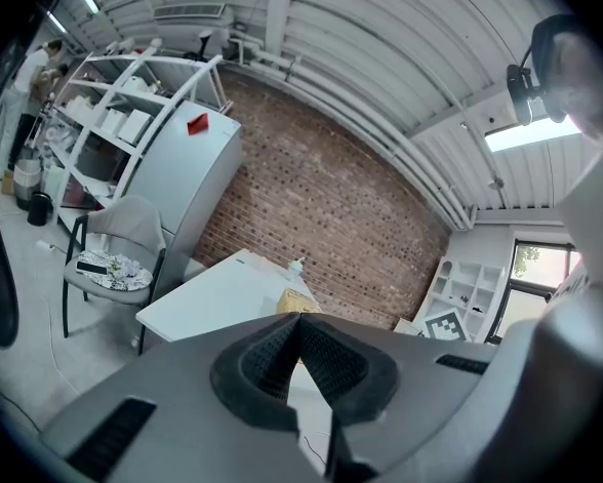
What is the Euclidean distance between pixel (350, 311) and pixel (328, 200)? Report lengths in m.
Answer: 1.41
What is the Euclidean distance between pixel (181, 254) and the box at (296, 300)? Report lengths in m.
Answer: 1.10
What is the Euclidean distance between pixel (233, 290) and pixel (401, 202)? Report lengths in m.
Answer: 2.26
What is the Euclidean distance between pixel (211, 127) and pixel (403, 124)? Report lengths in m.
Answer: 2.13
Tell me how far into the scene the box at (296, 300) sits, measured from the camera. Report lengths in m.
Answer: 0.54
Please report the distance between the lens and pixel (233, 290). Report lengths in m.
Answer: 0.54
